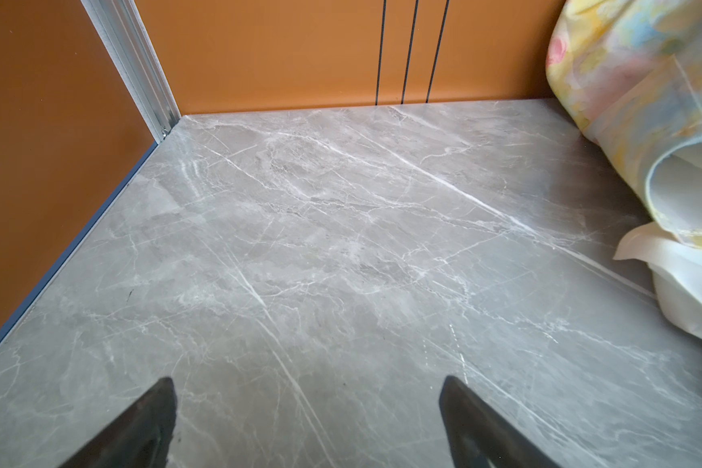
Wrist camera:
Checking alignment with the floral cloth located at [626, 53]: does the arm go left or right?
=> right
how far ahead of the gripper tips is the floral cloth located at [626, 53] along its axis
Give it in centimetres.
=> 23.7
